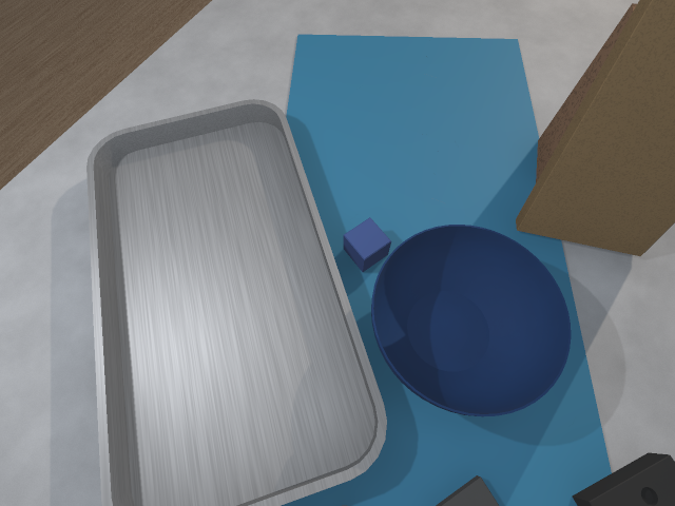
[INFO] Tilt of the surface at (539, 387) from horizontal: 83 deg
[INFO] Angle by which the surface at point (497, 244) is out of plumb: 7 deg
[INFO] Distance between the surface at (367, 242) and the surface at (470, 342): 121 mm
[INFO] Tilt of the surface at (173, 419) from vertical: 90 deg
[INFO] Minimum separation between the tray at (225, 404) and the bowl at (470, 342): 12 mm
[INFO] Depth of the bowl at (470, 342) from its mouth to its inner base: 60 mm
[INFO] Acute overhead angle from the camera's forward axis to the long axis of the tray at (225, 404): 16 deg
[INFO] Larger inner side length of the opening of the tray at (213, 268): 349 mm
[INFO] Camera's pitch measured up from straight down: 24 deg
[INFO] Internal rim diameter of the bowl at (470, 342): 137 mm
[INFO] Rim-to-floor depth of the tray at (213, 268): 26 mm
